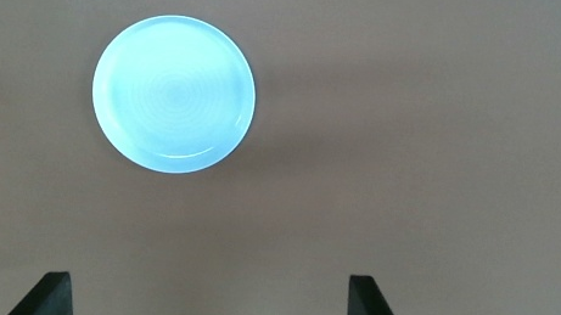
> Aligning with the blue plate located at (x=174, y=82). Lateral correction? Vertical correction?
left by 0.068 meters / up by 0.053 meters
> how far do the fingers have to go forward to get to the blue plate located at (x=174, y=82)
0.391 meters
